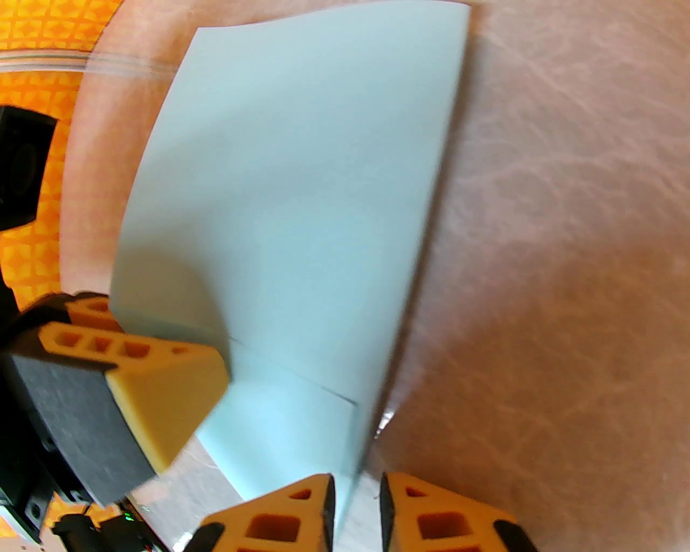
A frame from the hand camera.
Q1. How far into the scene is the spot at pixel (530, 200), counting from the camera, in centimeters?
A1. 6.3cm

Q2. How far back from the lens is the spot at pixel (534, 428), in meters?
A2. 0.067m

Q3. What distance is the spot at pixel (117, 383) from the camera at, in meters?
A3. 0.074m

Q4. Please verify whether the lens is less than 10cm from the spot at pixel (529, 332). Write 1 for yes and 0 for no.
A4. 1

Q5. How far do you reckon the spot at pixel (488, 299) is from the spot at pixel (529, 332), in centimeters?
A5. 1.1cm

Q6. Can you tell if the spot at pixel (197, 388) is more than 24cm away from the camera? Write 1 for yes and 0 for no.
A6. 0

